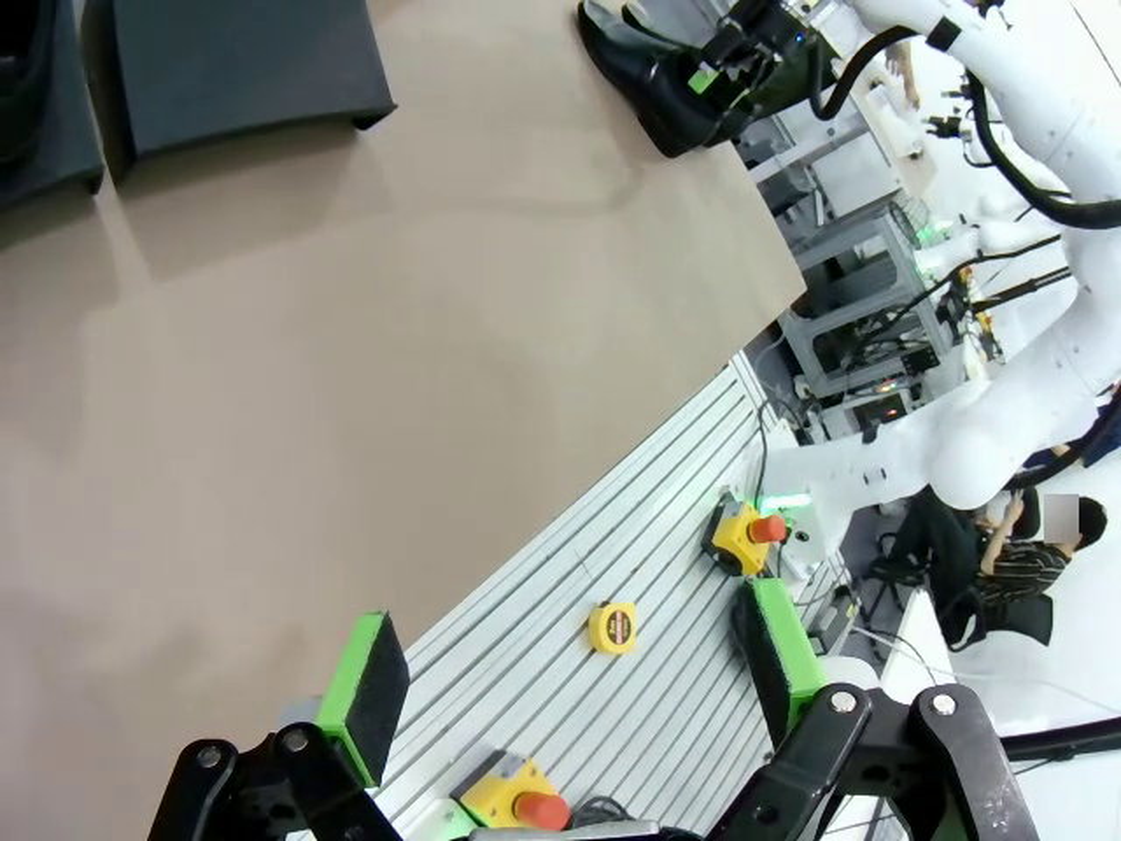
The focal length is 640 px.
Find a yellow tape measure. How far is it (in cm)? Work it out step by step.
Location: (612, 624)
Edges: (612, 603), (612, 654)
Size in the image = 654 - 603 = 51 px
Physical size: about 5.8 cm
Distance from the camera = focal length * physical size / size in the image = 640 * 5.8 / 51 = 72.8 cm
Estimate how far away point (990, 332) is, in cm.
285.5
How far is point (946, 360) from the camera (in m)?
2.32
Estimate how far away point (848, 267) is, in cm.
276.7
